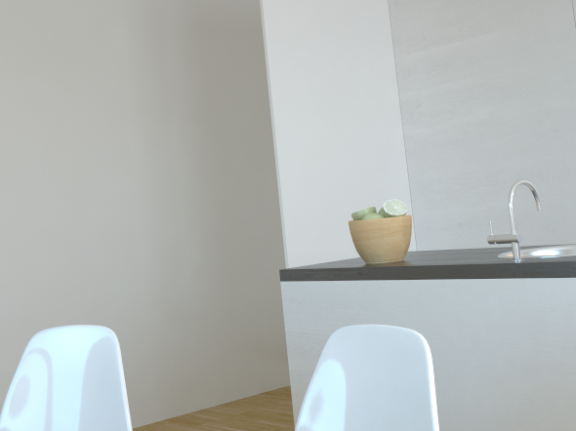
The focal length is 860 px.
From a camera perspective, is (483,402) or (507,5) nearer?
(483,402)

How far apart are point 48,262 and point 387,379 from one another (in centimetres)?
346

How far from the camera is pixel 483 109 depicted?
14.5 feet

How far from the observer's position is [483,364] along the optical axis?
239 centimetres

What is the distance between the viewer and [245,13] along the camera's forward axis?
5.89m

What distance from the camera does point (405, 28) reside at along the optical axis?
475 cm

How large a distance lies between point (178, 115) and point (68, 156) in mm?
830

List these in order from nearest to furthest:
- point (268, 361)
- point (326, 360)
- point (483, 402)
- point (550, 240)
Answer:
point (326, 360) → point (483, 402) → point (550, 240) → point (268, 361)

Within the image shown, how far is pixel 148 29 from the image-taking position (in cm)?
534

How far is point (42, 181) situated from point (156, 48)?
1.17m

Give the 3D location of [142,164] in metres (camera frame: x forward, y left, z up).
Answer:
(5.25, 0.89, 0.31)

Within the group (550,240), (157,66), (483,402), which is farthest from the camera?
(157,66)

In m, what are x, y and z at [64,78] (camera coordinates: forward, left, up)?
(4.93, 1.29, 0.79)

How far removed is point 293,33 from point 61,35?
4.88 ft

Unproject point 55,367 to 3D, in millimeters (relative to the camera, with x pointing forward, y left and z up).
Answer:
(2275, 602, -390)

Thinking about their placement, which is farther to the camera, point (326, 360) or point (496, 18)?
point (496, 18)

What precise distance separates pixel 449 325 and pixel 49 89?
3.17m

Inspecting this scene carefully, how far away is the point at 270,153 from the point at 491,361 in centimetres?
375

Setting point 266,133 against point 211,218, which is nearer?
point 211,218

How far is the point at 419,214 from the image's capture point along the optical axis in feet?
15.7

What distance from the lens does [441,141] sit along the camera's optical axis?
4.64 m

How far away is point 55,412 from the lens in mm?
2248

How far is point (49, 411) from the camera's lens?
7.39 feet
